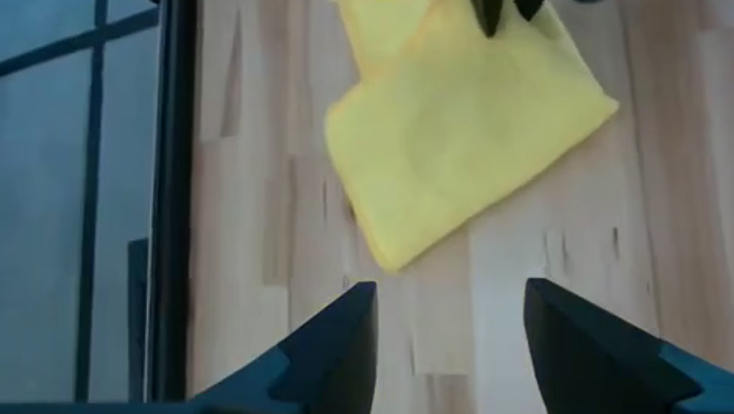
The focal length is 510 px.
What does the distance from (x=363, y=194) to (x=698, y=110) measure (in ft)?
0.630

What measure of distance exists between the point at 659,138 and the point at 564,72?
6.1cm

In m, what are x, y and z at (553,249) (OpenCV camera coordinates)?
(0.104, 0.023, 0.274)

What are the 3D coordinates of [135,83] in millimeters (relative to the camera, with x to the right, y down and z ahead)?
(-806, -430, 1822)

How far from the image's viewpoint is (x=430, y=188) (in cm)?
30.2

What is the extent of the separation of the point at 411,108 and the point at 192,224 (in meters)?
0.203

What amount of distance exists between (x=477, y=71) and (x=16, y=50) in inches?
99.77

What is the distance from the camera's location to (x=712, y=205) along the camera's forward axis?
0.239 meters

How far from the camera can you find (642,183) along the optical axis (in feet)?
0.840

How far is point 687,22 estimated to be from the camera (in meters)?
0.256

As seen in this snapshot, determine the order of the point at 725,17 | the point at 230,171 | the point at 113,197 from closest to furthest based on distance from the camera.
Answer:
the point at 725,17 → the point at 230,171 → the point at 113,197

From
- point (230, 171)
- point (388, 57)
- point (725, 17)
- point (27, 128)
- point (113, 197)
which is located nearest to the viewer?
point (725, 17)

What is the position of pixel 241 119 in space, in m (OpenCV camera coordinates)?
(-0.096, -0.067, 0.398)

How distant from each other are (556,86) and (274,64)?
0.703 ft

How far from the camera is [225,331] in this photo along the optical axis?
378mm

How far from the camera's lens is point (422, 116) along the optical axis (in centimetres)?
31.0

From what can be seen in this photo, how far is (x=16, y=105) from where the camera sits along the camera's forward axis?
85.26 inches

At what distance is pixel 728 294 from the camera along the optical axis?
0.757 ft

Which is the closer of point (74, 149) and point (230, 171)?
point (230, 171)

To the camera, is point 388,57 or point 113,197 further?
point 113,197

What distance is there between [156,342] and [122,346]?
1.469 m

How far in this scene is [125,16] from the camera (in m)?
1.909
